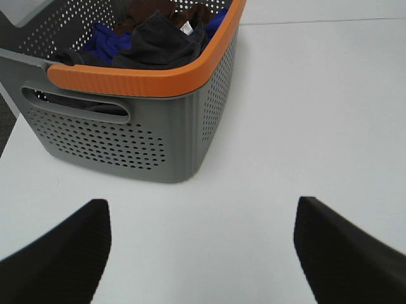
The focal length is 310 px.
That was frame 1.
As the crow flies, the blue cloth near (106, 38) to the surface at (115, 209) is thirty centimetres.
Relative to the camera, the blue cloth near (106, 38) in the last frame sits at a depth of fifty-four centimetres.
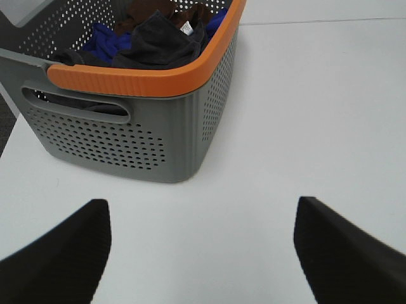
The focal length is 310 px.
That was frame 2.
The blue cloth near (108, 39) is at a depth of fifty-three centimetres.
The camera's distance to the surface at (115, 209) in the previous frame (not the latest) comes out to forty centimetres.
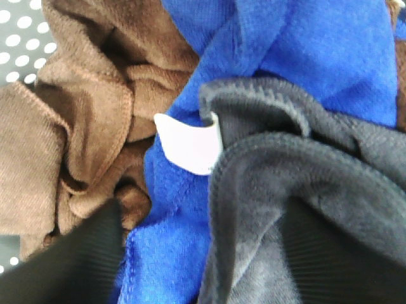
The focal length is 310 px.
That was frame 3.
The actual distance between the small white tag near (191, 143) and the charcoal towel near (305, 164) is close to four centimetres.
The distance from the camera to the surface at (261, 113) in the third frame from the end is fifty-one centimetres.
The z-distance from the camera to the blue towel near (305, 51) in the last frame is eleven centimetres.
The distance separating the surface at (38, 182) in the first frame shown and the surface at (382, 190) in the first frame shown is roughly forty-six centimetres.
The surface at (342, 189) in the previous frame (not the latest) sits forty-two centimetres from the camera.
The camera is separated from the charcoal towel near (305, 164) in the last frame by twelve centimetres.
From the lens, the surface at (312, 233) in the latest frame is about nine centimetres away.
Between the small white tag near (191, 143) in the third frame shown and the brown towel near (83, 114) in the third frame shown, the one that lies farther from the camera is the brown towel.
